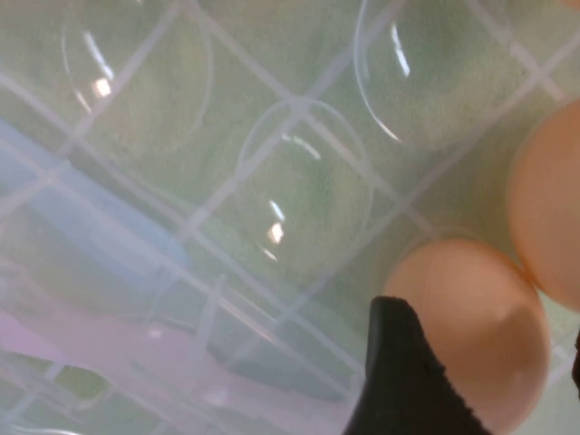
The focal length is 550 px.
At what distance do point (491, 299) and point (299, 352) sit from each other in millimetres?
72

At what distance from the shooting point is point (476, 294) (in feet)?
0.429

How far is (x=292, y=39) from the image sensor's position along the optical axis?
144 mm

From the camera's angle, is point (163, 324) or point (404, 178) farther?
point (163, 324)

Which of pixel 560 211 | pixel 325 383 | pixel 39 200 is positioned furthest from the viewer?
pixel 325 383

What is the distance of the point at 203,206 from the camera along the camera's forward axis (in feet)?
0.528

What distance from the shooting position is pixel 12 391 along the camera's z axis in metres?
0.197

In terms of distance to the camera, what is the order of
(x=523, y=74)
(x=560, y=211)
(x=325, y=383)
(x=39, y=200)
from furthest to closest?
(x=325, y=383), (x=39, y=200), (x=523, y=74), (x=560, y=211)

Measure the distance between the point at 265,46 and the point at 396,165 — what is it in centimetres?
4.8

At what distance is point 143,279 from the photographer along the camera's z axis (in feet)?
0.571

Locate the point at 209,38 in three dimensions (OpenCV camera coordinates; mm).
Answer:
(-21, -48, 145)

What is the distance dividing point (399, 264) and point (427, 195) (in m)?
0.022

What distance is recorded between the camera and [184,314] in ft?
0.586

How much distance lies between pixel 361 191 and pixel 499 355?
57 mm

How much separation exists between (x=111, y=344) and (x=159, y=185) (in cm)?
6.0

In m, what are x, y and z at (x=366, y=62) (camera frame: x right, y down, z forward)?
(0.020, -0.042, 0.145)

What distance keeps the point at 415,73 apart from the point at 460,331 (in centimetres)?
6.7

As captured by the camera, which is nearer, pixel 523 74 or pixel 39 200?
pixel 523 74

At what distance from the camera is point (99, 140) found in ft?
0.510

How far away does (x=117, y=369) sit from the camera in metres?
0.187

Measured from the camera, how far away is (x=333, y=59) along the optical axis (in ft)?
0.475

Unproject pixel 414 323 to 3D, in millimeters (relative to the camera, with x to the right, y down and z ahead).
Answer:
(22, 18, 100)
